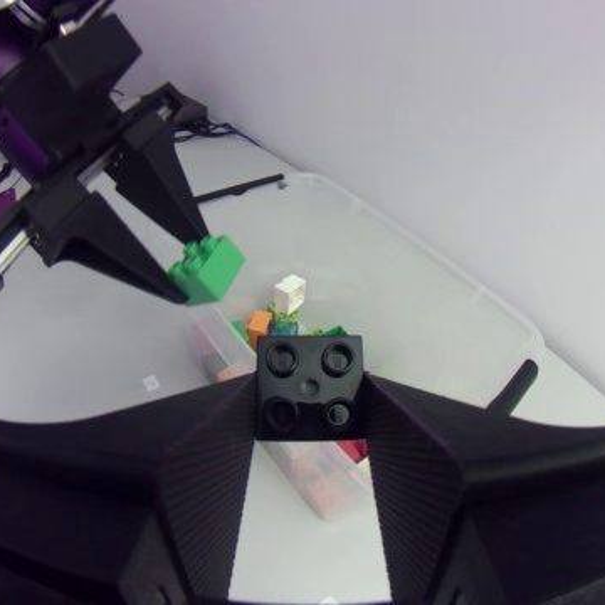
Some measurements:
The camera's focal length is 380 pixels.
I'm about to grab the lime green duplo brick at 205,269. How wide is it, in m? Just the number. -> 0.037
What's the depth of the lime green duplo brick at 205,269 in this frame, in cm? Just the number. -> 18.8
